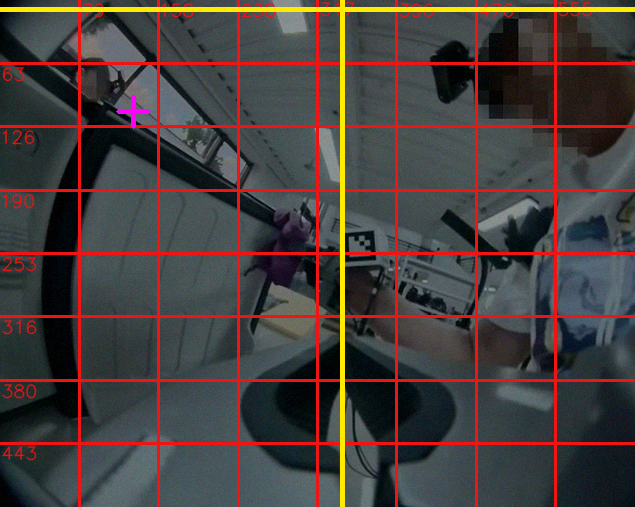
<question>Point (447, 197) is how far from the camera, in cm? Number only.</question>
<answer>232</answer>
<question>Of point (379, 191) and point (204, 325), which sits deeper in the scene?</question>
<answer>point (379, 191)</answer>
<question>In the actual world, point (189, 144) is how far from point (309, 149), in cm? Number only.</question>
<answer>182</answer>
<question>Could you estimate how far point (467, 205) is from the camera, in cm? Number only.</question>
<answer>214</answer>
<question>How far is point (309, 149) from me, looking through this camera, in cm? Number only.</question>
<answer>270</answer>
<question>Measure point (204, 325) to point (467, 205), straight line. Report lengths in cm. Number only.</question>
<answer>320</answer>
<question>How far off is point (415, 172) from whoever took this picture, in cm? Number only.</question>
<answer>216</answer>
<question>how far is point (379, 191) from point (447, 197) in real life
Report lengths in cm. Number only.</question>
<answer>119</answer>
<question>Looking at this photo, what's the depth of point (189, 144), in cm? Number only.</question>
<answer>205</answer>
